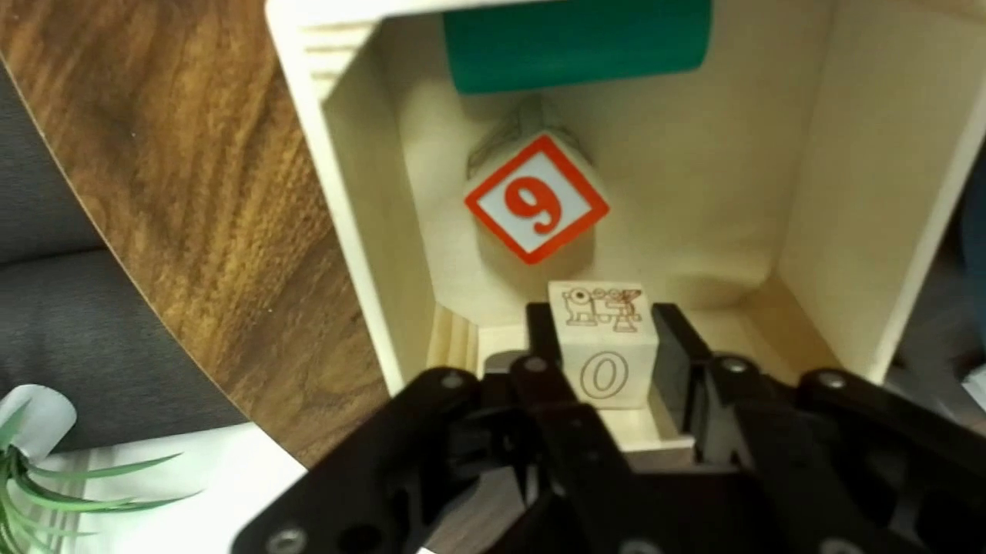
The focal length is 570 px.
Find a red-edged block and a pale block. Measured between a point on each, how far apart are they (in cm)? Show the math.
Red-edged block: pixel (539, 205), depth ≈ 15.7 cm
Pale block: pixel (601, 310), depth ≈ 16.4 cm
Offset across the image ≈ 3.5 cm
Depth offset = 16.4 − 15.7 = 0.7 cm
Straight-line distance = √(offset across the image² + depth offset²) = √(3.5² + 0.7²) = 3.6 cm
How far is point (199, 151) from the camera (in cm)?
17.9
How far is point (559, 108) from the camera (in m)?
0.171
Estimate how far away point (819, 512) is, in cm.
7.6
